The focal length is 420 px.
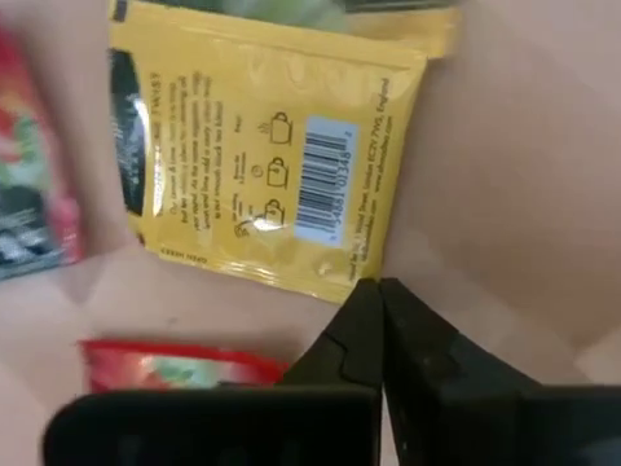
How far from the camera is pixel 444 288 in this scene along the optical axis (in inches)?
3.98

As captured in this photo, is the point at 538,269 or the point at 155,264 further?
the point at 155,264

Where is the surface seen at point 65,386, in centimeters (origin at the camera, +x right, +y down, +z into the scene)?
(-8.7, 5.4, 15.6)

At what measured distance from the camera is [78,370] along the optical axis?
152 millimetres

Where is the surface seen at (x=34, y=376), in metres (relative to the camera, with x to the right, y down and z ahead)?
(-0.100, 0.052, 0.160)

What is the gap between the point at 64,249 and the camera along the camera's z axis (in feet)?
0.452

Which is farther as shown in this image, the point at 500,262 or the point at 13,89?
the point at 13,89

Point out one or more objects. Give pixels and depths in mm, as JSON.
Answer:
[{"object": "yellow sachet", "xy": [274, 168], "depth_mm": 102}]

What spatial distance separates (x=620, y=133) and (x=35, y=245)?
16.4 cm

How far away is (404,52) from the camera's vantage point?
3.42 inches

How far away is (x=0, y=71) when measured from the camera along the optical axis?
0.129m

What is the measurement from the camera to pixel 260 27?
9.4 cm

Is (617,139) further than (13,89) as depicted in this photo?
No

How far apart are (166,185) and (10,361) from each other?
4.18 inches

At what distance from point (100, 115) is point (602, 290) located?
0.454 feet

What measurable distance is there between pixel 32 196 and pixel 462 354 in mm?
134

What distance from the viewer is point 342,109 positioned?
94 millimetres

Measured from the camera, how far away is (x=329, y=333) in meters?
0.075
